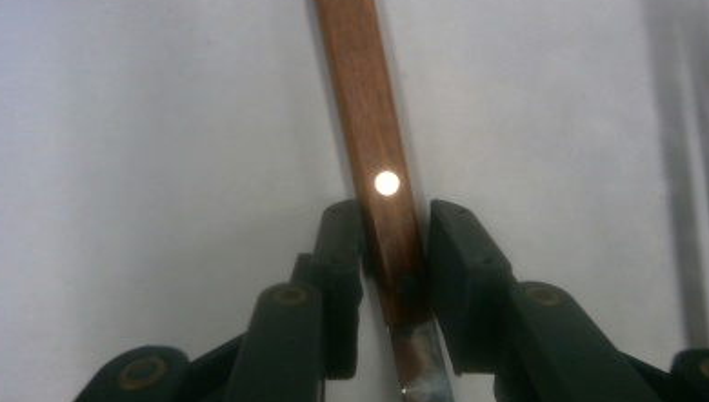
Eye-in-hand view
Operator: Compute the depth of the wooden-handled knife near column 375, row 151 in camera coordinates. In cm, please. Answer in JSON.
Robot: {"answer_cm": 8.9}
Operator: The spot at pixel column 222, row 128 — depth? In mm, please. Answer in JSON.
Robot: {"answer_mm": 112}
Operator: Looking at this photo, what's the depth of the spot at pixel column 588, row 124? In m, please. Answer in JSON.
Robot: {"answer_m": 0.114}
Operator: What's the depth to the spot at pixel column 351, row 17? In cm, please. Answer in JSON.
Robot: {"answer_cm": 9.0}
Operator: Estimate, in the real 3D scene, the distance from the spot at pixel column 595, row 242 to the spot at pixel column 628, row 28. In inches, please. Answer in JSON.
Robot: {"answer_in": 2.5}
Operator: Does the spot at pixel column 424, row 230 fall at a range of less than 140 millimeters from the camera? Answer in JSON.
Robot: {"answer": true}
